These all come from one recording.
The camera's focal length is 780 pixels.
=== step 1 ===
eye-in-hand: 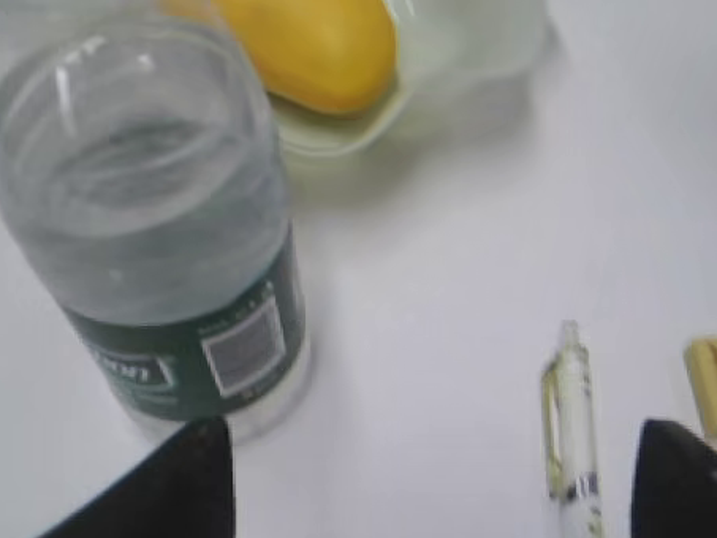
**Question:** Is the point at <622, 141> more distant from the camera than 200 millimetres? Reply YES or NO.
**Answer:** YES

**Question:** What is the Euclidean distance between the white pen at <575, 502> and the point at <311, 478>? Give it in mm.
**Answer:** 76

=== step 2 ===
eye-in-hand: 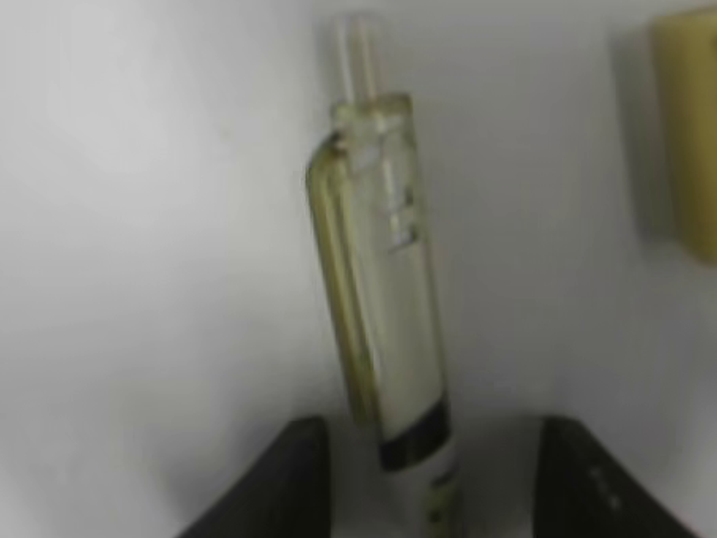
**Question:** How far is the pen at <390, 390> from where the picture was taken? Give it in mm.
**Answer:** 112

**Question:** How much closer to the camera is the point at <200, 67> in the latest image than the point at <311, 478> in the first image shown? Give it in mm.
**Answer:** 124

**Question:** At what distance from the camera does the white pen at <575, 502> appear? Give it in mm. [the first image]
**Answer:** 216

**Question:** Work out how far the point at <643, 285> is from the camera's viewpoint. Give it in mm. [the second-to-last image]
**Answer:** 264

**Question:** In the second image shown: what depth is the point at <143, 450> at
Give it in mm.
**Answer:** 123

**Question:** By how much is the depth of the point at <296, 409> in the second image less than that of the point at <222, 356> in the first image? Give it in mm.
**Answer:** 72

